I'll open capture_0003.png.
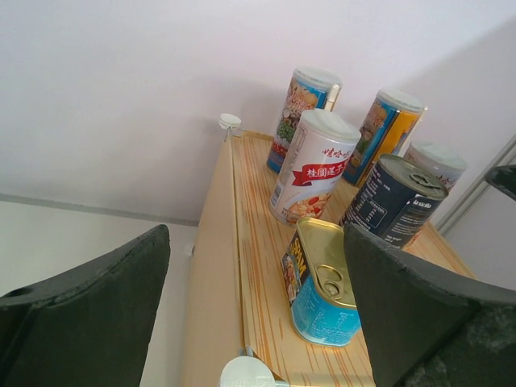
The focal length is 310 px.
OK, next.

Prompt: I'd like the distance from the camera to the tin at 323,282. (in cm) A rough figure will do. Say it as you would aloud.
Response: Twenty-two centimetres.

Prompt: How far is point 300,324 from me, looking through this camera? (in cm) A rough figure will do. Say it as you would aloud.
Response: Twenty-three centimetres.

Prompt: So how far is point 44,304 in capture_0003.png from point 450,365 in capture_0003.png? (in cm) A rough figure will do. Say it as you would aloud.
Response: Nine centimetres.

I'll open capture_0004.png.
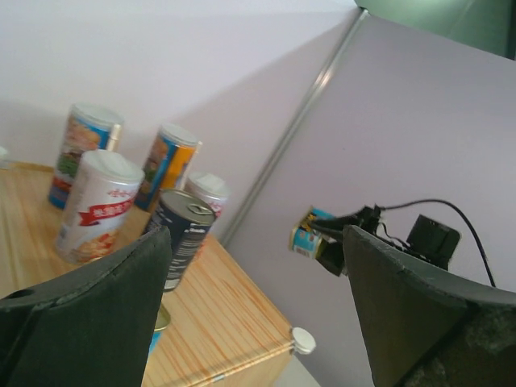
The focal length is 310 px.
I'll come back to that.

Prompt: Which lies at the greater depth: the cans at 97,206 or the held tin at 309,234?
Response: The held tin.

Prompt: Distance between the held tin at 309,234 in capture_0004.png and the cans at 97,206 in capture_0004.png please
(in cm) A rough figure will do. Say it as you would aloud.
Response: Thirty-four centimetres.

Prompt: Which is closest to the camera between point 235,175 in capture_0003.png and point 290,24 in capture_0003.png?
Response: Point 235,175 in capture_0003.png.

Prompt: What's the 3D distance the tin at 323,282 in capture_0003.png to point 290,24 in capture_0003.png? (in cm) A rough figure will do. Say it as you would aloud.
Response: Forty-eight centimetres.

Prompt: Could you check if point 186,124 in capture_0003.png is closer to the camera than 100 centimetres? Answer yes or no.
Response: Yes.

